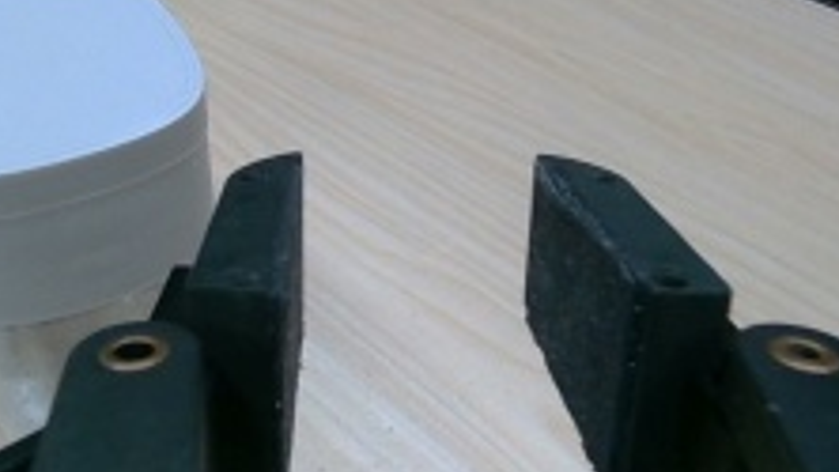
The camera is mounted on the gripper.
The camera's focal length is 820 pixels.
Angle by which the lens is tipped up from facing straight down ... 45 deg
